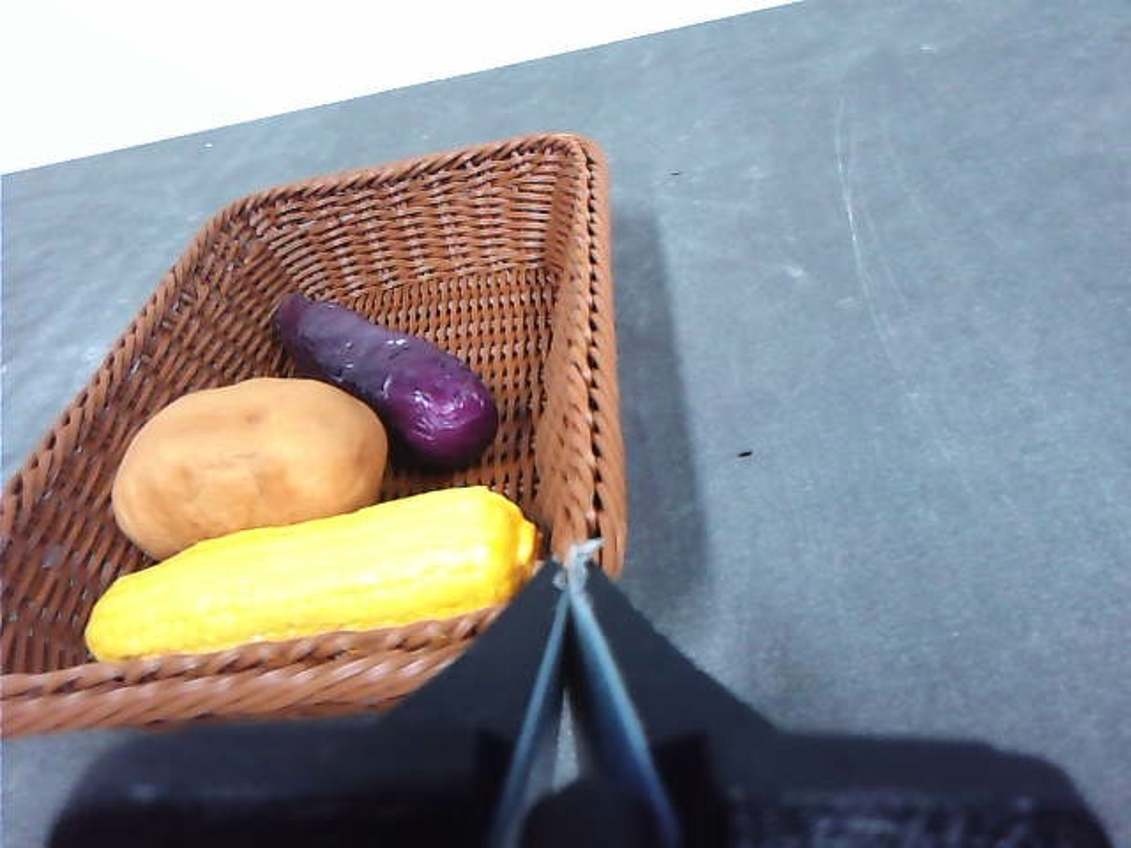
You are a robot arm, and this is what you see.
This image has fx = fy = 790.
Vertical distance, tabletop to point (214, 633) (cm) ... 5
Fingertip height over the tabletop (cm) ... 10
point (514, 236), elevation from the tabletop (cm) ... 3
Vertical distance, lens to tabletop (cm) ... 21
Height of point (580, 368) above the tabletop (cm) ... 6
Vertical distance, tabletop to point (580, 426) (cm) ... 6
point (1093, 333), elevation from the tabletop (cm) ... 0
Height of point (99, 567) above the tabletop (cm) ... 4
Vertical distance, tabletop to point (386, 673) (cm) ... 6
